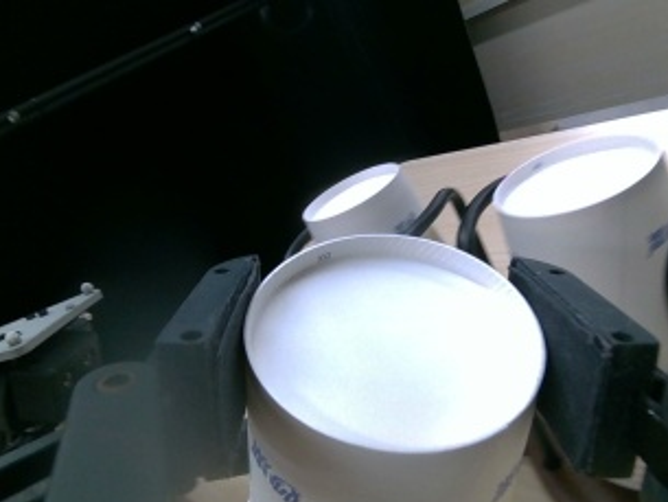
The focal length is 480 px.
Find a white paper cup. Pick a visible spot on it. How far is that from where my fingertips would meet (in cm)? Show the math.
Where the fingertips would meet: at (378, 290), depth ≈ 11.2 cm
White paper cup: at (395, 345), depth ≈ 8.3 cm
Ahead = object depth - fingertip depth = 8.3 - 11.2 = -2.9 cm
Right of the fingertips ≈ 0.1 cm
Down from the fingertips ≈ 0.8 cm
Total distance = sqrt(ahead^2 + right^2 + down^2) = sqrt((-2.9)^2 + 0.1^2 + 0.8^2) = 3.0 cm
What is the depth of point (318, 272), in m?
0.10
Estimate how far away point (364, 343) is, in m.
0.08
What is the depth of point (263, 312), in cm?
8.6
